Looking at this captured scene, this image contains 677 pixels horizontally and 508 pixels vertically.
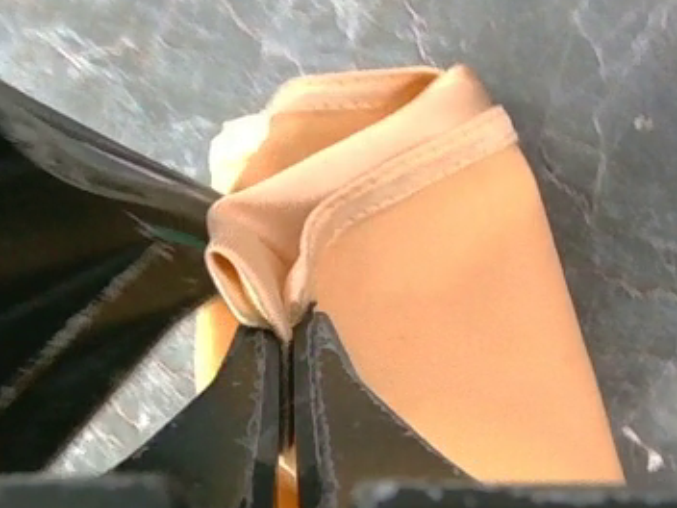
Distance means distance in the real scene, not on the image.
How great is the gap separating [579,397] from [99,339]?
0.302 feet

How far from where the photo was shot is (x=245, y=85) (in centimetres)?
23.0

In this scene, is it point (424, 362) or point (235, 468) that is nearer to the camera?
point (235, 468)

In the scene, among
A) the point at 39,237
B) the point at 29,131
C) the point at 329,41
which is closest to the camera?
the point at 29,131

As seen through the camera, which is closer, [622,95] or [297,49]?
[622,95]

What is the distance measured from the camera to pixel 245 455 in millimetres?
84

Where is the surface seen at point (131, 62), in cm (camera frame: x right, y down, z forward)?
(-6.5, -6.0, 25.7)

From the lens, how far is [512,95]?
0.615 ft

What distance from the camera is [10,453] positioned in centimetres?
13.8

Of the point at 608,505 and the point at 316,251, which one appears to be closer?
the point at 608,505

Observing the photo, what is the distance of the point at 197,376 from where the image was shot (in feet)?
0.692

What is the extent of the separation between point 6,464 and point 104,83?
6.12 inches

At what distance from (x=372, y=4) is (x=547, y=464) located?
12.0cm

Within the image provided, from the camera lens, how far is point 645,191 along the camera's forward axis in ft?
0.555

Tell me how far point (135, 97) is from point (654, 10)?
5.95 inches

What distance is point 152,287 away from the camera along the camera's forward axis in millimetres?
158

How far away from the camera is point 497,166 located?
16.5cm

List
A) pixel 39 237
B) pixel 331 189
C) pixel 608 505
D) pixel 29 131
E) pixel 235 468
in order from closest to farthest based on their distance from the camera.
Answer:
pixel 608 505 → pixel 235 468 → pixel 29 131 → pixel 39 237 → pixel 331 189

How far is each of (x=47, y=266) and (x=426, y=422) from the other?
0.237 feet

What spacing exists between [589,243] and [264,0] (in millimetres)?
115

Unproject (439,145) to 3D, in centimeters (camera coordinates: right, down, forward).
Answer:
(1.9, -2.1, 16.0)

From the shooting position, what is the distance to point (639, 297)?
167mm

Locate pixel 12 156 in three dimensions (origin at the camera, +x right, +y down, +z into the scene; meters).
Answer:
(-0.043, -0.013, 0.108)
